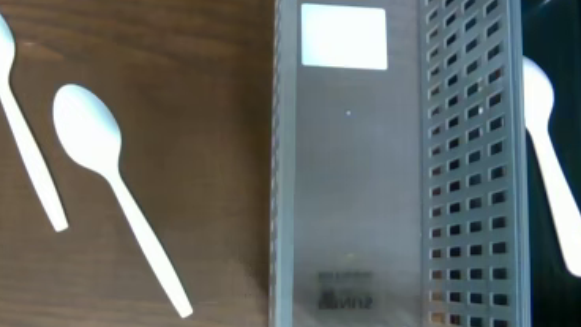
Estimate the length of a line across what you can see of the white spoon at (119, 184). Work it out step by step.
Actual size ≈ 16.1 cm
Opposite edges: (61, 87), (189, 300)
Size in pixels = √((189 − 61)² + (300 − 87)²) = 249 px
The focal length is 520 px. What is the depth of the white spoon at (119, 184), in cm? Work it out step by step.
Depth = focal length × actual size / size in pixels = 520 × 16.1 / 249 = 33.6 cm
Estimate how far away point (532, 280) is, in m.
0.344
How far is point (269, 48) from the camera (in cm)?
35.1
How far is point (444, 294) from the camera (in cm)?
31.9
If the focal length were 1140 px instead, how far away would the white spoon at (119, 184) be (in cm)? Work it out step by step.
Depth = focal length × actual size / size in pixels = 1140 × 16.1 / 249 = 73.7 cm
